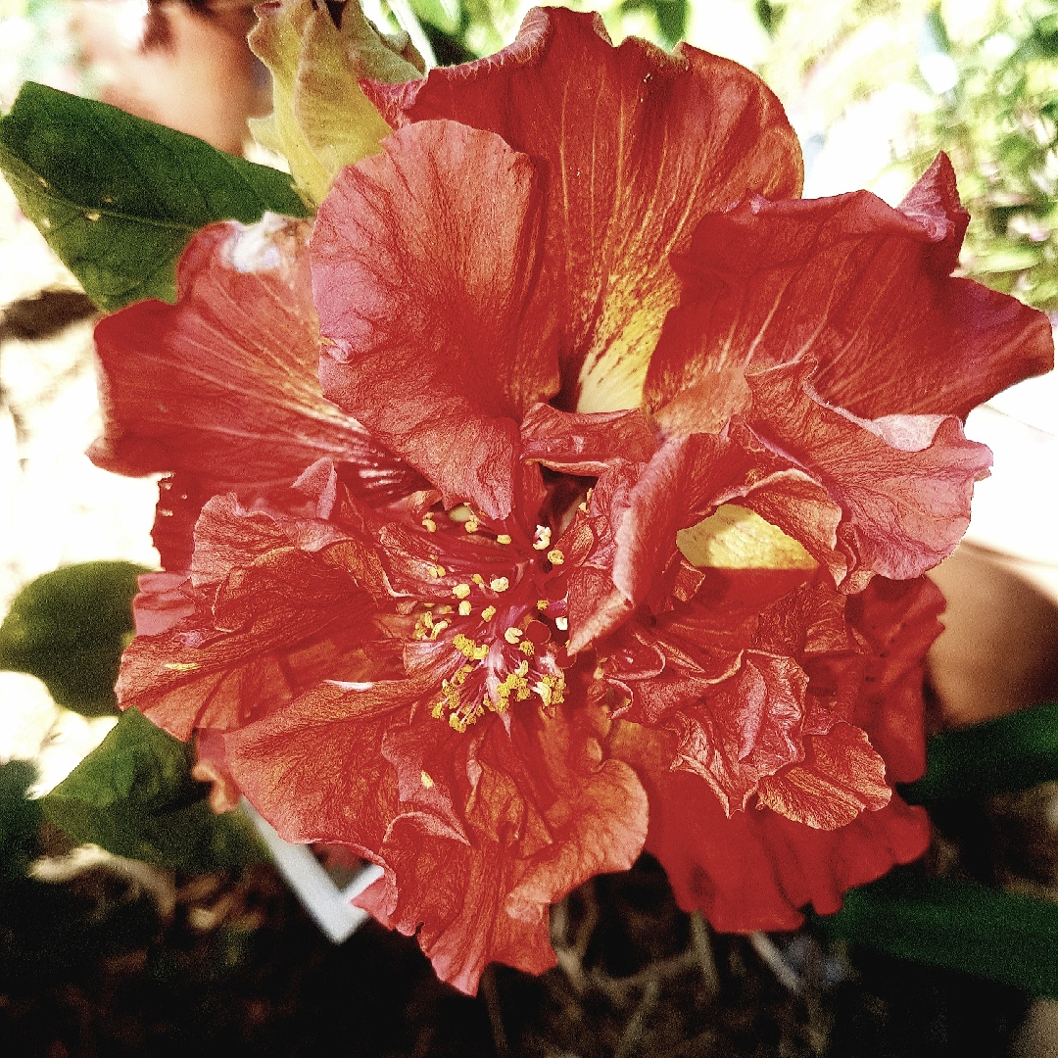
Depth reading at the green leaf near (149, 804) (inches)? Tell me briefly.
It's 8.8 inches away.
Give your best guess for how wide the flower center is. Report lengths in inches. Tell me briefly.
0.9 inches
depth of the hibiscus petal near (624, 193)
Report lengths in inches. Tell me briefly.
6.3 inches or so.
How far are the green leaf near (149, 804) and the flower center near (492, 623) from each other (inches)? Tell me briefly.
approx 3.3 inches
